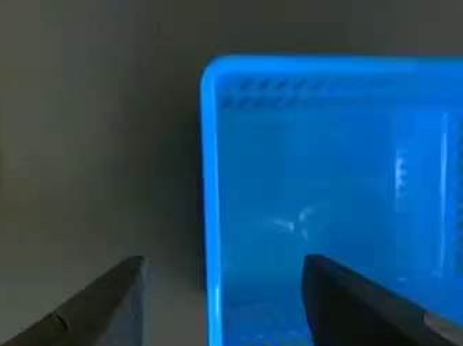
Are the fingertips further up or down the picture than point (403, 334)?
Up
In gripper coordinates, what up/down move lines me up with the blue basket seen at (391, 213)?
2.8 cm down
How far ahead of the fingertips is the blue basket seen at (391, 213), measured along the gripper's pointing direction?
~11.4 cm
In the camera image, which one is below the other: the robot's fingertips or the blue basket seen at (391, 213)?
The robot's fingertips
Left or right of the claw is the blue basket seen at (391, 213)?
Right
